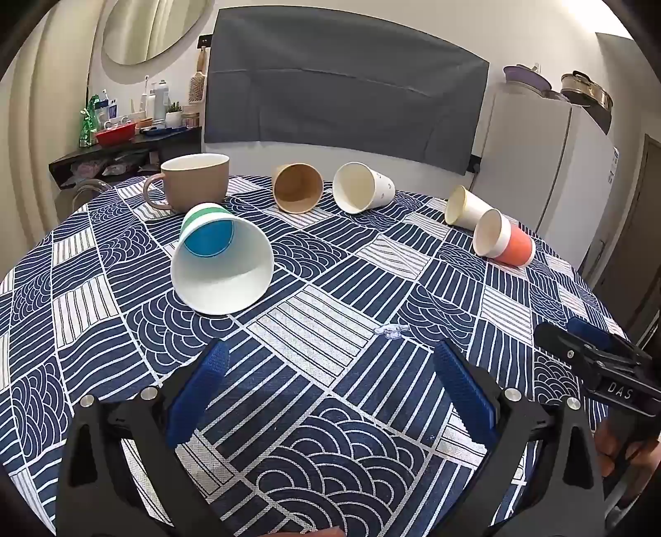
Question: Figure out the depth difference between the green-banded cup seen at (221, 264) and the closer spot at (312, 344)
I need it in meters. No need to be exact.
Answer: 0.05 m

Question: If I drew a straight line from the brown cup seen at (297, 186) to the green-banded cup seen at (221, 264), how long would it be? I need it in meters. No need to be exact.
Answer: 0.19 m

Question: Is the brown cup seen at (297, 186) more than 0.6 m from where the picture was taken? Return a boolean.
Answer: false

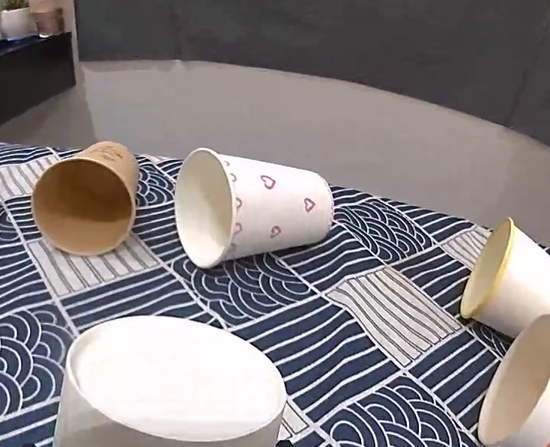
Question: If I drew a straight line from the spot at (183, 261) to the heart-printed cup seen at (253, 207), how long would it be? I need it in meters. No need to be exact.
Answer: 0.07 m

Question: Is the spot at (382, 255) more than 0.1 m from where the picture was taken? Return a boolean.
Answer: true

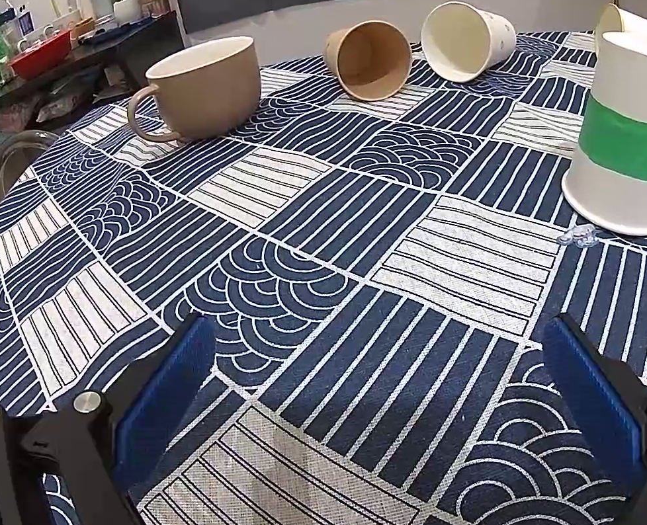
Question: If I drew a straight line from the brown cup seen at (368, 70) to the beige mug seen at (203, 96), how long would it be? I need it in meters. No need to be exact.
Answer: 0.16 m

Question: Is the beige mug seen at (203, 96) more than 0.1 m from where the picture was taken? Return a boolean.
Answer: true

